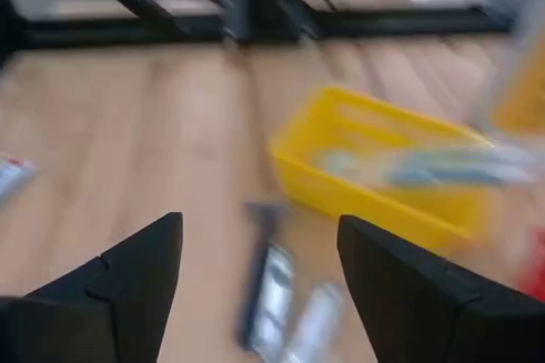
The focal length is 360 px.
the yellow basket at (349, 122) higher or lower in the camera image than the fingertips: higher
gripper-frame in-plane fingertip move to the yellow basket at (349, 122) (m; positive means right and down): [0.100, 0.028]
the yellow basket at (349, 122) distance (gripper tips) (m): 0.266
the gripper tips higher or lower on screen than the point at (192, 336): higher
